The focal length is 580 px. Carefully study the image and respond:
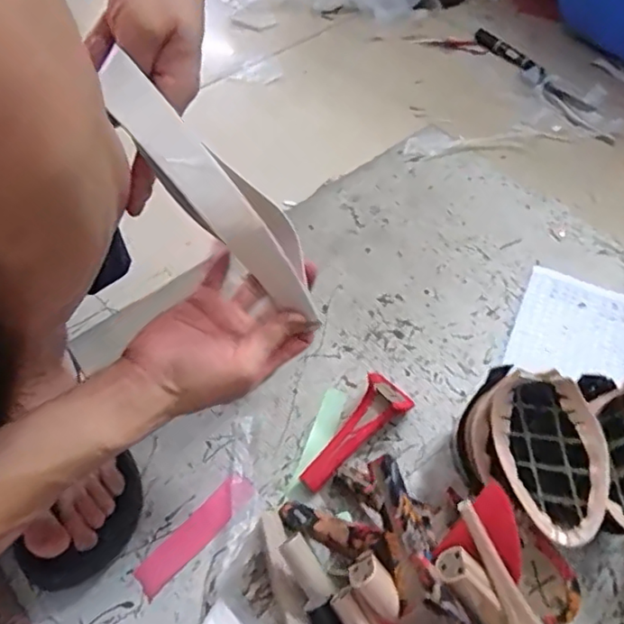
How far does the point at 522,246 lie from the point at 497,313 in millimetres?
116

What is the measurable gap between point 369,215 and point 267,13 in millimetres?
550

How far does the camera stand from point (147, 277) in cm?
68.1

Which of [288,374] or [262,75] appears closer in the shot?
[288,374]

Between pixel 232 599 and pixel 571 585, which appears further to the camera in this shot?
pixel 232 599

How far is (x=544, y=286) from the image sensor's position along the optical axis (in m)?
0.688

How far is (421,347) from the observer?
63.2 cm

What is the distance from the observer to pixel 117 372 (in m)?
0.387

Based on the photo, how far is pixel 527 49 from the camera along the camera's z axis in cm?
101.7

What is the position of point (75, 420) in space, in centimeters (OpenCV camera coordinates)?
(-14.6, 6.7, 36.2)

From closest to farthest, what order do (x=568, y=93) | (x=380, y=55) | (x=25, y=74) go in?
(x=25, y=74) < (x=568, y=93) < (x=380, y=55)

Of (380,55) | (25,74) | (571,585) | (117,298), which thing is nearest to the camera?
(25,74)

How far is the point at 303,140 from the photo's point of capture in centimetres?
92.5

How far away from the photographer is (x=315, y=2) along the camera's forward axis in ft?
3.574

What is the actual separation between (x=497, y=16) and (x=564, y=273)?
618 millimetres

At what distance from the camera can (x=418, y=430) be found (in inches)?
22.57

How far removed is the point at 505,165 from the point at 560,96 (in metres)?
0.191

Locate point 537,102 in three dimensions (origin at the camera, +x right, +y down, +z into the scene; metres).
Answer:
(0.350, -0.325, 0.905)

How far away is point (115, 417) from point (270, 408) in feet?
0.753

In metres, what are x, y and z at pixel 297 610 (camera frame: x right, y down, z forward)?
(-0.011, 0.228, 0.446)

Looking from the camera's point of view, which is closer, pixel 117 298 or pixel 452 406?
pixel 452 406

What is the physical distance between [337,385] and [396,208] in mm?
279

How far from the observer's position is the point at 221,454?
21.70 inches
